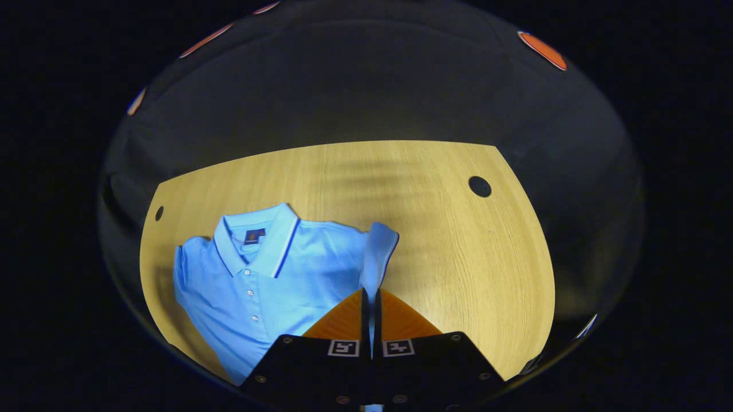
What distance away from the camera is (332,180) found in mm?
319

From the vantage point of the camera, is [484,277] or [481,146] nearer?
[484,277]

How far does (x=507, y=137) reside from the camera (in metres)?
0.327

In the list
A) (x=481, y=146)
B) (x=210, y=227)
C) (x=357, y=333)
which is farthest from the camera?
(x=481, y=146)

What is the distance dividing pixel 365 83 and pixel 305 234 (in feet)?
0.910

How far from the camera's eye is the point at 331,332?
0.252 feet

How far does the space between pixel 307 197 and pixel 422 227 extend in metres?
0.199

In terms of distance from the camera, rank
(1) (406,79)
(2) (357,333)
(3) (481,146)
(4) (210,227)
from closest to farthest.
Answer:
(2) (357,333)
(1) (406,79)
(4) (210,227)
(3) (481,146)

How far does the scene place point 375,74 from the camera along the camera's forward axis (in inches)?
7.80

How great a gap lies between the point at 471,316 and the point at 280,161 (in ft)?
1.573

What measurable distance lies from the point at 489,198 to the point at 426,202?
0.143 metres

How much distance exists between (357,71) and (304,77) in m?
0.078

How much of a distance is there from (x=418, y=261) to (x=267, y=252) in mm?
220

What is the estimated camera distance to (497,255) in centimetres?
24.9

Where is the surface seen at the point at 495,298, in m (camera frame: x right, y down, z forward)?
(0.208, 0.163, 0.211)

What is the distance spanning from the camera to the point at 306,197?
301mm

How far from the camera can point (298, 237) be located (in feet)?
0.823

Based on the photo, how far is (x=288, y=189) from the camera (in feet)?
1.016

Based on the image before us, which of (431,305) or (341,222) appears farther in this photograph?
(341,222)

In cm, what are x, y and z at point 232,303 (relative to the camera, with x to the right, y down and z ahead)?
(-21.0, 16.4, 18.9)

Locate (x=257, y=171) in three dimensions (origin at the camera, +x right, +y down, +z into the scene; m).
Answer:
(-0.234, -0.093, 0.333)

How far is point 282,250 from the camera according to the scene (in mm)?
235

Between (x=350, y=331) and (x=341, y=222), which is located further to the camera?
(x=341, y=222)
